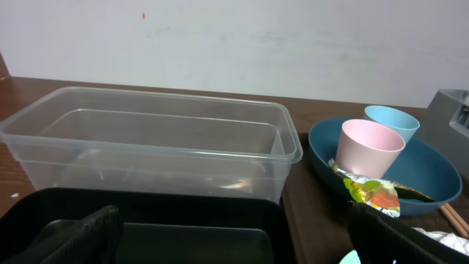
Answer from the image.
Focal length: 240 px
From the hand's current position, the black tray at (190, 219) is to the left.
The forward offset of the black tray at (190, 219) from the gripper's fingertips along the gripper's axis is 12.6 cm.
